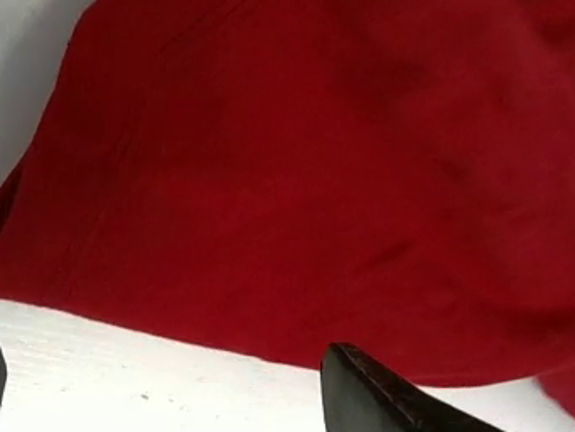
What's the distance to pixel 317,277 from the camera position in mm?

231 mm

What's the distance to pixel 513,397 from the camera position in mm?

398 mm

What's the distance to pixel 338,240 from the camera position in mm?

226 mm

